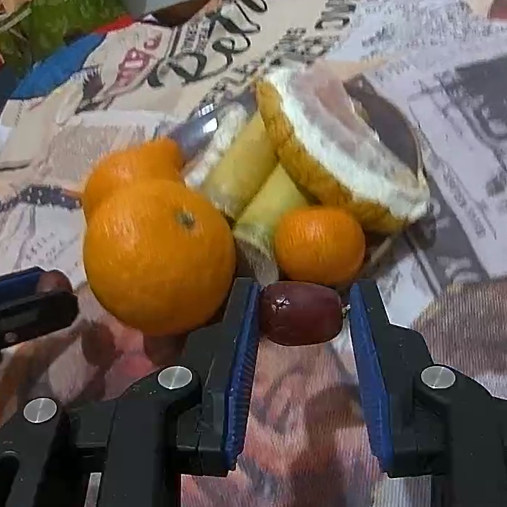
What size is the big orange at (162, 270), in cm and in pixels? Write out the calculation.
Actual span: about 6.4 cm
Edge pixels: (145, 180), (174, 334)
Apparent span = sqrt((174 - 145)^2 + (334 - 180)^2) = 157 px
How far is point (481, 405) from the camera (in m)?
0.068
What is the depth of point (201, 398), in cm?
7.6
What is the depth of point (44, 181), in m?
0.328
